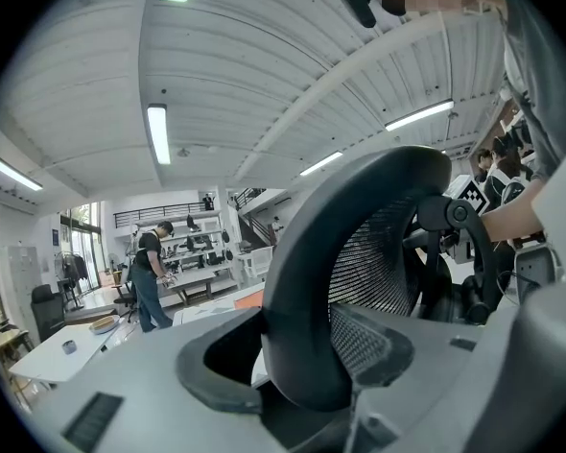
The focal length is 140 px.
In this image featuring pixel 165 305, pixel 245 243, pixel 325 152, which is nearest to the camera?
pixel 165 305

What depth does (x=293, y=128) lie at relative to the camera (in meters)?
2.310

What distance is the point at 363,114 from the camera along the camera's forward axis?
77.84 inches

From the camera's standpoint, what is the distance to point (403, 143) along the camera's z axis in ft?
9.422

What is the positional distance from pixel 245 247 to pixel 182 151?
4.437 meters

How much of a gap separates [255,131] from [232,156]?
906mm

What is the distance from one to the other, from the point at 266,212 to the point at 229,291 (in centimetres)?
370.7

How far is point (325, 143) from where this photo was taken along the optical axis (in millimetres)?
2938

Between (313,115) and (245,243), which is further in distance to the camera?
(245,243)

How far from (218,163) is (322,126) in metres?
2.341

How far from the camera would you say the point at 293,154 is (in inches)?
130.13

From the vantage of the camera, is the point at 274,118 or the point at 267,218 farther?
the point at 267,218

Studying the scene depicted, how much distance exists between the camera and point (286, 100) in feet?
5.413

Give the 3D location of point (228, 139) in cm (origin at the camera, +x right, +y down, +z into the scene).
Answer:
(-98.1, -155.4, 231.7)

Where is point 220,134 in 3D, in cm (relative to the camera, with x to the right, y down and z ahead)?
(-106.7, -153.9, 212.6)

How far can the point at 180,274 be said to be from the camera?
256.2cm

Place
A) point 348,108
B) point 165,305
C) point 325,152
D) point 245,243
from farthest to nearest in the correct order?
point 245,243 > point 325,152 > point 165,305 > point 348,108

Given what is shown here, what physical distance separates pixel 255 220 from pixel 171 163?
166.88 inches

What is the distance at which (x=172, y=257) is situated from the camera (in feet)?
8.580

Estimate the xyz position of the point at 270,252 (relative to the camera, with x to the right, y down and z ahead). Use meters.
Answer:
(-0.261, 0.527, 2.852)

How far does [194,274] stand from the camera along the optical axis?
8.261ft

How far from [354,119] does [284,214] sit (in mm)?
3945

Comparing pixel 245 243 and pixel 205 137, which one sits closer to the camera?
pixel 205 137
